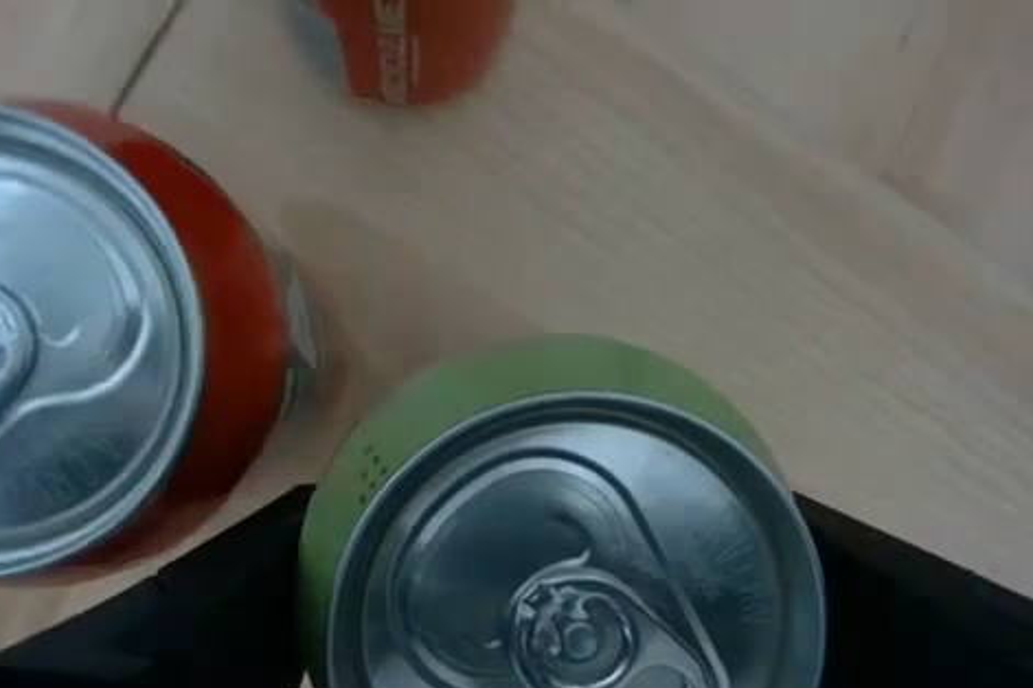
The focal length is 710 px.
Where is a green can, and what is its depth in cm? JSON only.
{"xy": [564, 594], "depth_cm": 8.2}
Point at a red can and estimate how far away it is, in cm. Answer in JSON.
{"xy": [47, 338], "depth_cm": 7.9}
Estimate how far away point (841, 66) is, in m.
0.26
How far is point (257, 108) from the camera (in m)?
0.20
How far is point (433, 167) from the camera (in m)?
0.20
